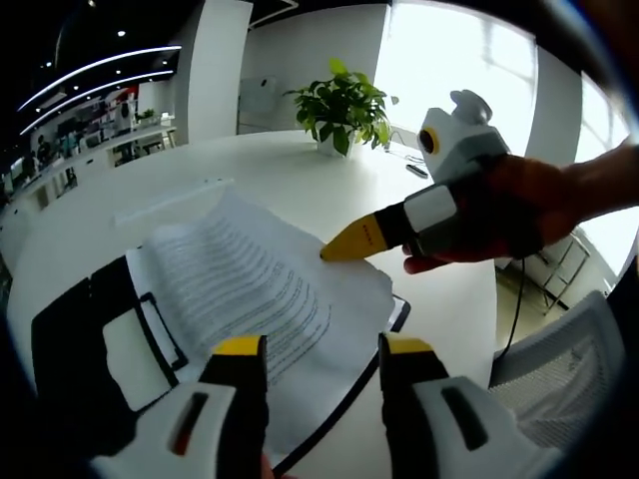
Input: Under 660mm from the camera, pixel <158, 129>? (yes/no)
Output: No
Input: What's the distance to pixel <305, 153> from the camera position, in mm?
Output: 719mm
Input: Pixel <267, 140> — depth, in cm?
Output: 87.6cm
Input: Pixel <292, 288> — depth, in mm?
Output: 205mm
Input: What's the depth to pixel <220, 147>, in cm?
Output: 72.2cm
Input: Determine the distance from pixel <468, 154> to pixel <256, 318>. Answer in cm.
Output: 21.9cm
